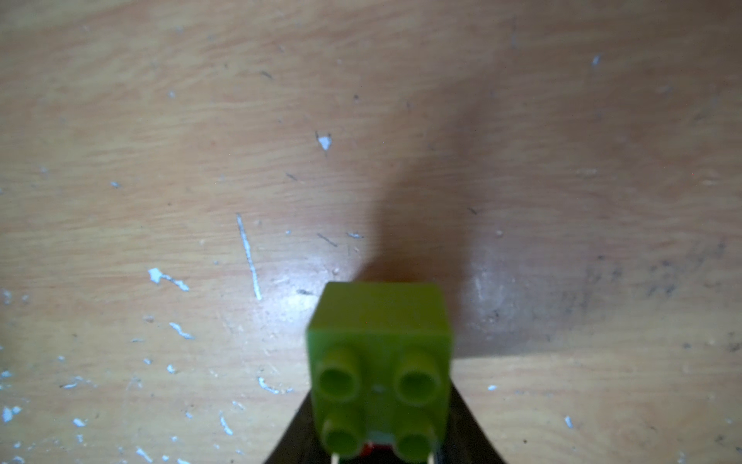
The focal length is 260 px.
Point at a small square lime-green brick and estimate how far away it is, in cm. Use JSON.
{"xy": [380, 337], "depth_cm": 5.6}
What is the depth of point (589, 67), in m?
0.067
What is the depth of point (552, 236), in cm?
8.1
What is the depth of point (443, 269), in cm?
8.9
